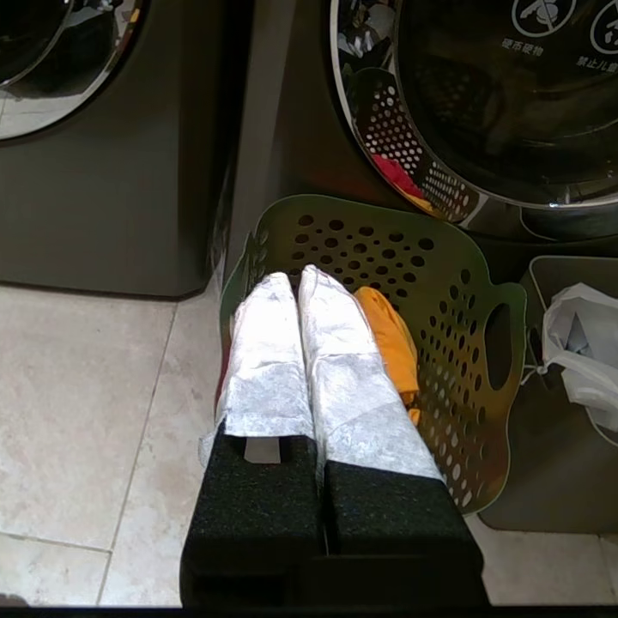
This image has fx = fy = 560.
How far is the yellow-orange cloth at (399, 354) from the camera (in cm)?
77.4
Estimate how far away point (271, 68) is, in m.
0.593
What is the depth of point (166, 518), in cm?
74.3
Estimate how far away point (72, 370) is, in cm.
85.0
